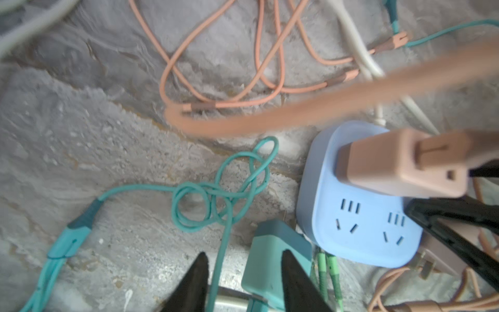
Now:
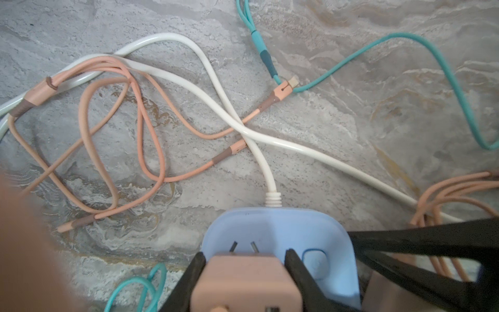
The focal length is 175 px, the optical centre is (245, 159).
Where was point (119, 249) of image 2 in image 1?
[226, 143]
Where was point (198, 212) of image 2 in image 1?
[302, 128]
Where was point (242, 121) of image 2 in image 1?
[355, 56]
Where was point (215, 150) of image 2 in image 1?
[324, 76]
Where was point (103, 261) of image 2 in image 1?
[210, 151]
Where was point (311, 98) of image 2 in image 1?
[410, 56]
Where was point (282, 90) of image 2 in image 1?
[400, 39]
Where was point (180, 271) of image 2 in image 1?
[280, 174]
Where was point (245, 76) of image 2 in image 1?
[362, 13]
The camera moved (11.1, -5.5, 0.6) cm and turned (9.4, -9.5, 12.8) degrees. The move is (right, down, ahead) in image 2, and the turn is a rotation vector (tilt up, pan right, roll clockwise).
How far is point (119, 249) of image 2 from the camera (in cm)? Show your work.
Match in image 1: (226, 143)
Lens distortion: small, but non-square pixels can throw off triangulation
Depth by eye ~ 14.2 cm
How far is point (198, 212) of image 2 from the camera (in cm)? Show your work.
Match in image 1: (302, 128)
Lens distortion: small
Corrected for the turn = (302, 128) rotated by (-9.4, 9.5, -12.8) degrees = (329, 140)
Shift in x = 329 - 198 = 131 px
Pixels from centre = 329 - 245 = 84 px
Depth = (focal length * move right - pixels from centre * move ahead) / shift = (175 * 11.1 - 84 * 0.6) / 131 = (1942.5 - 50.4) / 131 = 1892.1 / 131 = 14.4 cm
